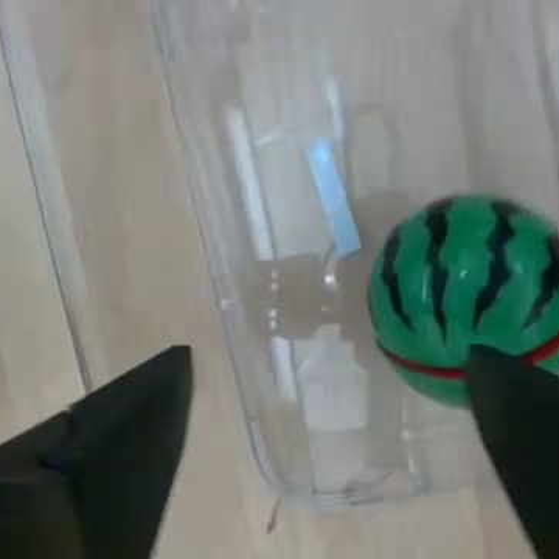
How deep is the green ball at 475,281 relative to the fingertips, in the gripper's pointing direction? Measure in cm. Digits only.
2.7

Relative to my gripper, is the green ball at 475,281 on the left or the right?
right

